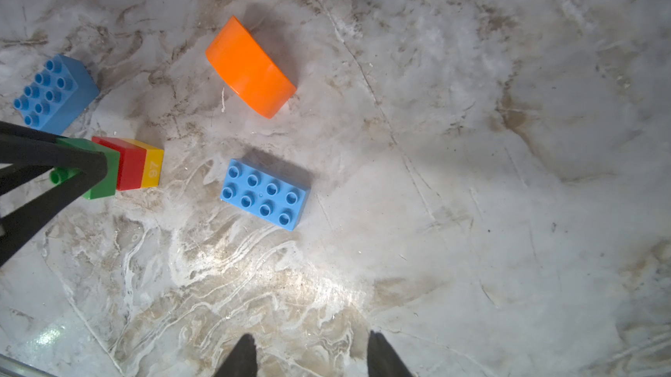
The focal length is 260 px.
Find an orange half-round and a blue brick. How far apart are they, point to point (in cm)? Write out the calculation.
Orange half-round: at (240, 61), depth ≈ 17.2 cm
Blue brick: at (61, 91), depth ≈ 22.2 cm
Difference in the image plane ≈ 16.6 cm
Depth difference = 22.2 - 17.2 = 5.0 cm
Total distance = √(difference in the image plane² + depth difference²) = √(16.6² + 5.0²) = 17.3 cm
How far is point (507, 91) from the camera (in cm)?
17.8
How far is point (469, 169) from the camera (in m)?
0.189
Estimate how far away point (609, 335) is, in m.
0.186
